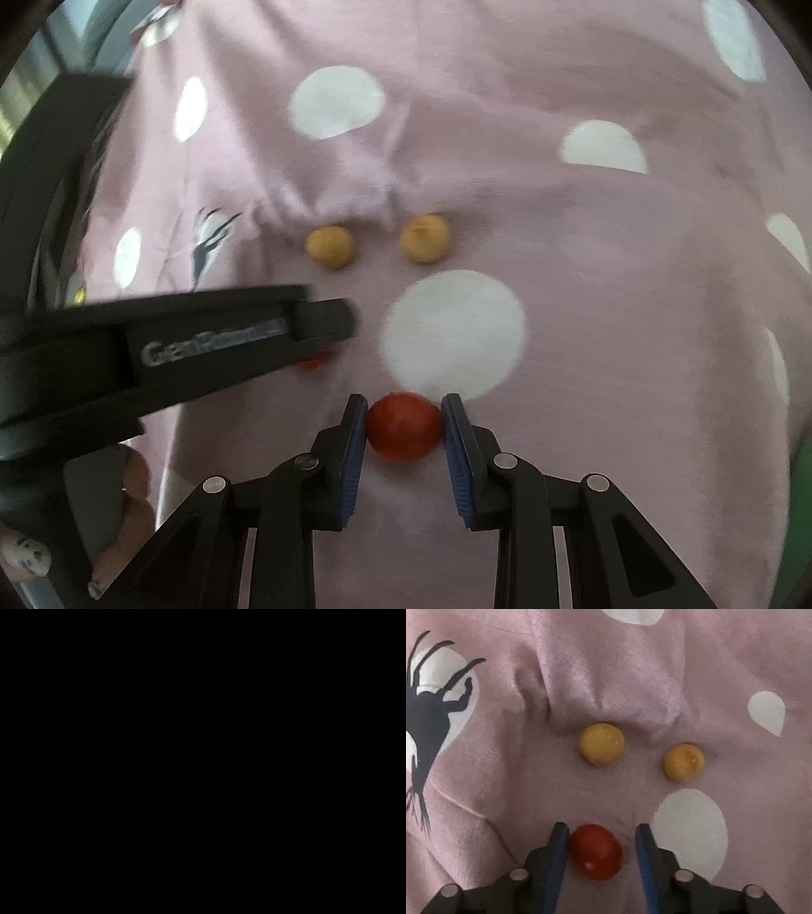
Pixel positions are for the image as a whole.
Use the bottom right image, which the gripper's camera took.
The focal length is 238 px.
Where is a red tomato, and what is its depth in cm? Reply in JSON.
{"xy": [596, 852], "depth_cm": 11.0}
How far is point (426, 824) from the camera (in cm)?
8.4
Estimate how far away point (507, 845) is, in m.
0.105
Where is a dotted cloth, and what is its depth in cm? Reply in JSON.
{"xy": [567, 615], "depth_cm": 10.4}
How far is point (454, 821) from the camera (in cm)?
8.2
